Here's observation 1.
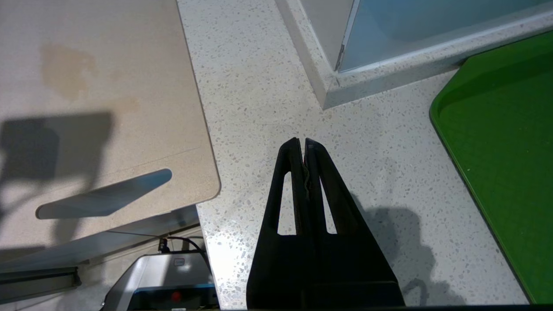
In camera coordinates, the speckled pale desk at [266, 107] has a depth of 352 mm.
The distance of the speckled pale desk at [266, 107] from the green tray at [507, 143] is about 284 mm.
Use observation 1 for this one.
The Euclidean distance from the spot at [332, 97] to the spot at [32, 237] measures 359 mm.
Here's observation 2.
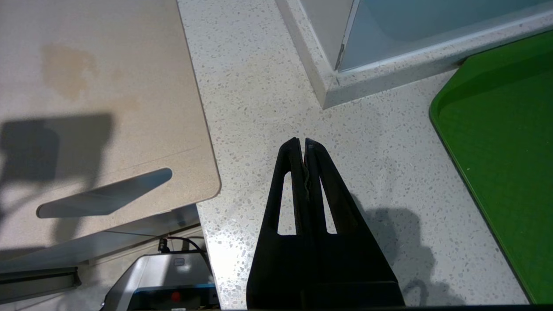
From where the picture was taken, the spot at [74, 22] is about 414 mm away.
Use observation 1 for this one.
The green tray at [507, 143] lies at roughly 323 mm from the camera.
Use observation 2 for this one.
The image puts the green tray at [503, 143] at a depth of 324 mm.
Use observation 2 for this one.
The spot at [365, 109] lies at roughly 350 mm from the camera.
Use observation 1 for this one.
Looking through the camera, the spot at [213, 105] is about 354 mm away.
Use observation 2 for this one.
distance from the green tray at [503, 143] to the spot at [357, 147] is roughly 169 mm
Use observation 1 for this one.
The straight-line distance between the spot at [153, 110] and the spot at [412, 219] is 329 mm.
